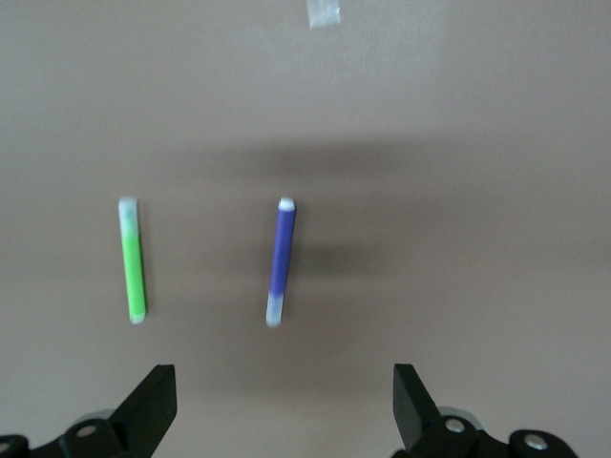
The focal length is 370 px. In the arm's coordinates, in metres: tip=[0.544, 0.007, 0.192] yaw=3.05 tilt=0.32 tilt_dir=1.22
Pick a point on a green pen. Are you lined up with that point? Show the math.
Green pen: at (128, 204)
Where the gripper would land: (314, 217)
Offset right in the picture ≈ -0.176 m
Offset up in the picture ≈ 0.014 m
Picture right, in the arm's axes = (cos(yaw), sin(yaw)) = (cos(3.05), sin(3.05)) = (-0.996, 0.091)
Picture up, in the arm's axes = (-sin(yaw), cos(yaw)) = (-0.091, -0.996)
Move = offset right * picture right + offset up * picture up = -0.176 * (-0.996, 0.091) + 0.014 * (-0.091, -0.996) = (0.174, -0.030) m
Goal = tip + move = (0.544, 0.007) + (0.174, -0.030) = (0.718, -0.023) m
Distance to move = sqrt(0.174^2 + (-0.030)^2) = 0.177 m
Lined up (within 0.02 m)? 0.177 >= 0.02, so no
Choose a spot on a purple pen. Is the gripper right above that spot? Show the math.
Purple pen: at (284, 221)
Where the gripper would land: (314, 217)
Offset right in the picture ≈ -0.027 m
Offset up in the picture ≈ 0.000 m
Picture right, in the arm's axes = (cos(yaw), sin(yaw)) = (cos(3.05), sin(3.05)) = (-0.996, 0.091)
Picture up, in the arm's axes = (-sin(yaw), cos(yaw)) = (-0.091, -0.996)
Move = offset right * picture right + offset up * picture up = -0.027 * (-0.996, 0.091) + 0.000 * (-0.091, -0.996) = (0.027, -0.002) m
Goal = tip + move = (0.544, 0.007) + (0.027, -0.002) = (0.571, 0.005) m
Distance to move = sqrt(0.027^2 + (-0.002)^2) = 0.027 m
Lined up (within 0.02 m)? 0.027 >= 0.02, so no
